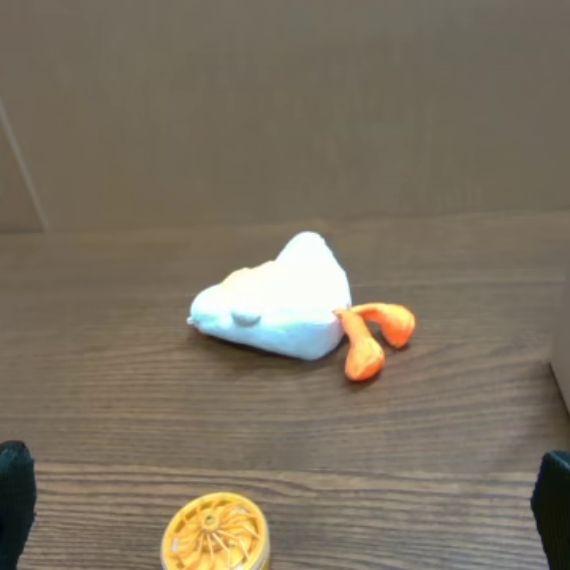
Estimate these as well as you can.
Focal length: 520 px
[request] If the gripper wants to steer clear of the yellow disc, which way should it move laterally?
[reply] right
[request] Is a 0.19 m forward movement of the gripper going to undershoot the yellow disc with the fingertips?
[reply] no
